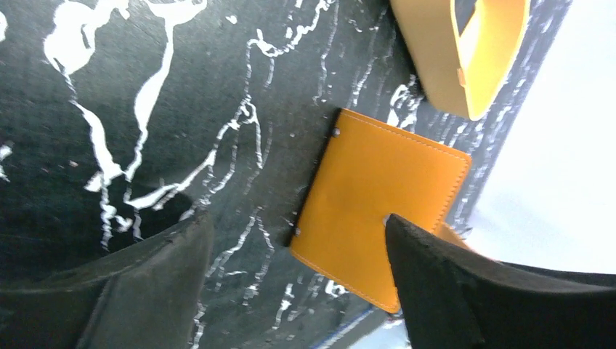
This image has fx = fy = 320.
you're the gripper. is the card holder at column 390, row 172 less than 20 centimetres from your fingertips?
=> Yes.
